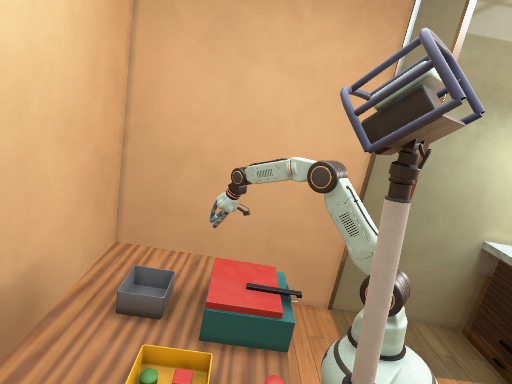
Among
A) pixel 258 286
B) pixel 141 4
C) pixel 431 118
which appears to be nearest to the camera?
pixel 431 118

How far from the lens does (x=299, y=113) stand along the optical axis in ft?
7.708

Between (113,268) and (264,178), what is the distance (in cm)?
76.7

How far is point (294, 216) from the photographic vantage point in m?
2.565

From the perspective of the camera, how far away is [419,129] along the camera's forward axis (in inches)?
21.99

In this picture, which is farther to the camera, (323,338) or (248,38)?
(323,338)

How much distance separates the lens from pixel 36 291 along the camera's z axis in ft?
5.167

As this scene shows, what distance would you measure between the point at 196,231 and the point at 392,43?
6.661 ft

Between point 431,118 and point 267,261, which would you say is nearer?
point 431,118

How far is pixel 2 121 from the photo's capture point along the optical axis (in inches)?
45.71

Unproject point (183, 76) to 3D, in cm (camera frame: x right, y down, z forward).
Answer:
(-51.9, -82.7, 226.0)

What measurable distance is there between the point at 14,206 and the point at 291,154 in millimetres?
1733

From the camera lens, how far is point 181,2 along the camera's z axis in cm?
213.5

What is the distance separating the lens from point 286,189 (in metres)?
2.503

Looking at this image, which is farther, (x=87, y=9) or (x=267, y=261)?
(x=267, y=261)

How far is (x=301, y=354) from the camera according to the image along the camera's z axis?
2202 millimetres

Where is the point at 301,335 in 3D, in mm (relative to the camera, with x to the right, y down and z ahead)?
(345, 1088, 2392)

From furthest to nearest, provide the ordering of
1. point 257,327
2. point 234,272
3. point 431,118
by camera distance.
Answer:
point 234,272
point 257,327
point 431,118

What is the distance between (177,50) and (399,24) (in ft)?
5.131

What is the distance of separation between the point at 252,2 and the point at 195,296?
193.5 centimetres

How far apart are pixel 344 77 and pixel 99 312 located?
2097 mm

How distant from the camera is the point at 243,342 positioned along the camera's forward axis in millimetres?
1040

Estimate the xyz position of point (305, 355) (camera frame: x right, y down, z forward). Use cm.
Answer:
(34.5, 114.0, 220.0)
